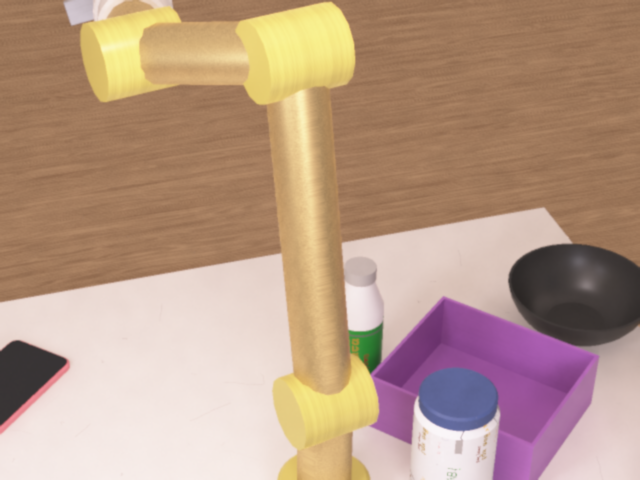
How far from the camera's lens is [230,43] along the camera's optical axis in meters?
0.967

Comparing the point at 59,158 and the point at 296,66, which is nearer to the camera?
the point at 296,66

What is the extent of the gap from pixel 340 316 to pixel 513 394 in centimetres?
31.0

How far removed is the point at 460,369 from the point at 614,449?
0.670ft

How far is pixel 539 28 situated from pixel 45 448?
2.880 meters

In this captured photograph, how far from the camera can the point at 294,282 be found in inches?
40.61

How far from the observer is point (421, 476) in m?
1.136

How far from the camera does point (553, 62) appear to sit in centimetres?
367.7

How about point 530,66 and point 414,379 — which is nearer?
point 414,379

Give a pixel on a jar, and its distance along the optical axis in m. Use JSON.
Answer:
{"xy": [455, 427], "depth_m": 1.088}

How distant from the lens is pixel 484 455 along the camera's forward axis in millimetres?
1113

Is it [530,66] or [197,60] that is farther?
[530,66]

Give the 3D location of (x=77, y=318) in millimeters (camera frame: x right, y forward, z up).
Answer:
(-254, 1386, -82)

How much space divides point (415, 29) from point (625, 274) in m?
2.522

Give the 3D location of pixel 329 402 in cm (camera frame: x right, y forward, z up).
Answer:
(0.8, 107.1, -13.1)

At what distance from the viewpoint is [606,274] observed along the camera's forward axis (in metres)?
1.411

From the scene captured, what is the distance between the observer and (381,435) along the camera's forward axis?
124.8cm

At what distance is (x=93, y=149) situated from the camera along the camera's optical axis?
3285 mm
